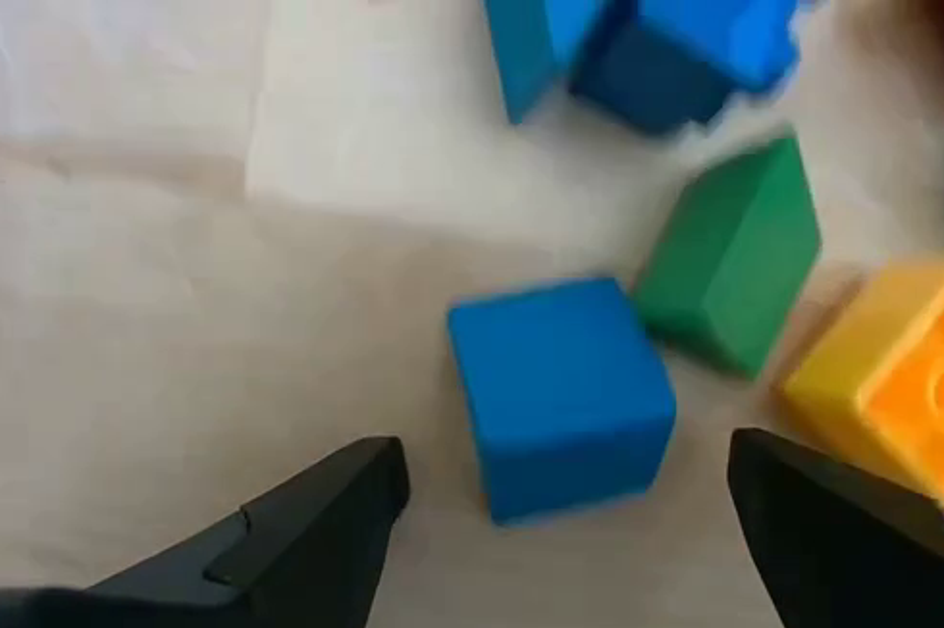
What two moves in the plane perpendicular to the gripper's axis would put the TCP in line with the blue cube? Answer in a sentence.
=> Shift 0.000 metres right and 0.016 metres up.
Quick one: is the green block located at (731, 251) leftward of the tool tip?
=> no
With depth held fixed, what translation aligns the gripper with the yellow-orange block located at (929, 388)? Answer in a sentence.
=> Shift it 0.060 metres right and 0.016 metres up.
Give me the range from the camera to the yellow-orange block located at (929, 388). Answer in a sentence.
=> That's 0.100 metres.
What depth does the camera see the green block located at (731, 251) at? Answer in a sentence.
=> It's roughly 0.092 metres from the lens.
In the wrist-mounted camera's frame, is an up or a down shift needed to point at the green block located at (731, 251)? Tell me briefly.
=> Up, as the camera sees it.
